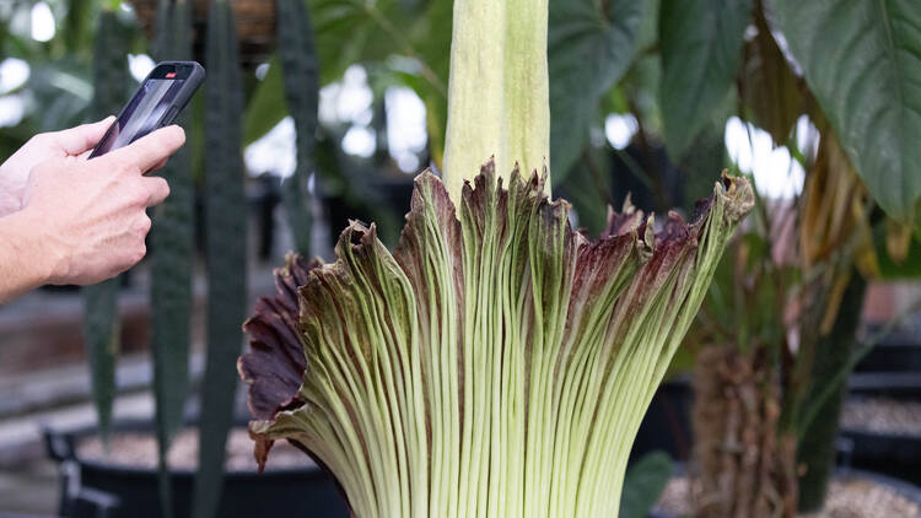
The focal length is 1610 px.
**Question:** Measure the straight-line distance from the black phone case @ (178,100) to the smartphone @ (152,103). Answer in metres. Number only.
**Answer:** 0.03

